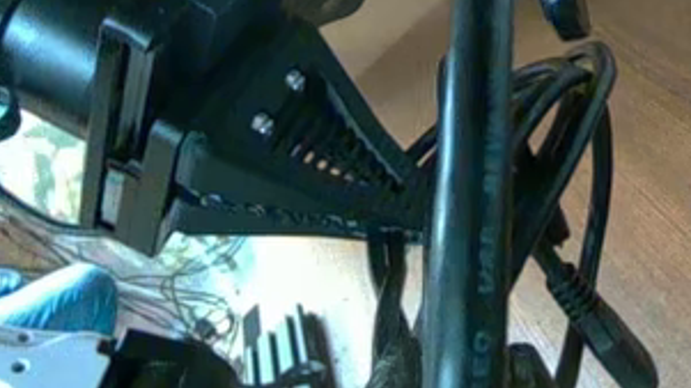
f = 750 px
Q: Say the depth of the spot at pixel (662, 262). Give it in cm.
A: ~40.8 cm
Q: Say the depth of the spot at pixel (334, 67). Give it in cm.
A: ~24.6 cm
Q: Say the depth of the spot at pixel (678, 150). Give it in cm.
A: ~44.9 cm
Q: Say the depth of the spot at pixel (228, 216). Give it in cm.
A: ~23.7 cm
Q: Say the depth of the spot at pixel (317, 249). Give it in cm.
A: ~72.1 cm
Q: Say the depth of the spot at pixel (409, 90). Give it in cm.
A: ~79.9 cm
